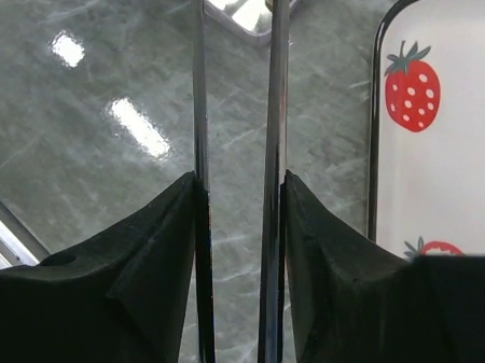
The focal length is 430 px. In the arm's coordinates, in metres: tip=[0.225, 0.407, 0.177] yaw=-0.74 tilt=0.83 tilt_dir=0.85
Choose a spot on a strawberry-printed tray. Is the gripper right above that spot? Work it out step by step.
Strawberry-printed tray: pixel (482, 99)
Where the gripper would land: (253, 145)
Offset right in the picture ≈ 0.166 m
Offset up in the picture ≈ 0.034 m
Picture right, in the arm's axes = (cos(yaw), sin(yaw)) = (cos(-0.74), sin(-0.74)) = (0.738, -0.674)
Picture up, in the arm's axes = (-sin(yaw), cos(yaw)) = (0.674, 0.738)
Move = offset right × picture right + offset up × picture up = 0.166 × (0.738, -0.674) + 0.034 × (0.674, 0.738) = (0.145, -0.087) m
Target = tip + move = (0.225, 0.407) + (0.145, -0.087) = (0.370, 0.320) m
Distance to move = √(0.145² + (-0.087)²) = 0.169 m
Lined up (within 0.02 m)? 0.169 ≥ 0.02, so no
